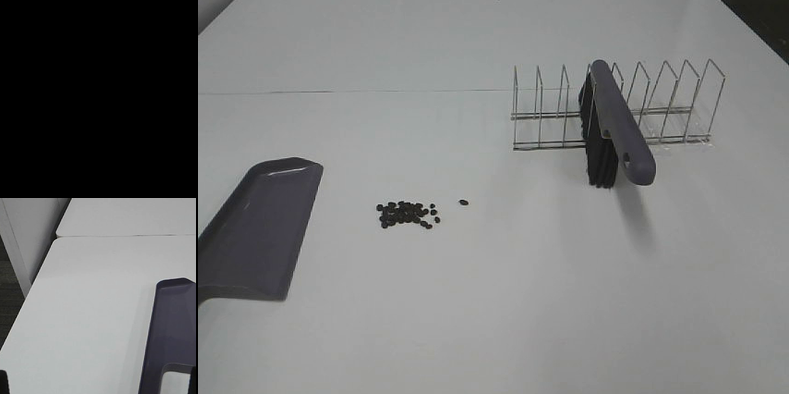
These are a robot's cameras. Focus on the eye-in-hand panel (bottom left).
(1) does the dustpan at pixel 177,333 fall within 0.17m of gripper tips
(Y/N)
Solution: N
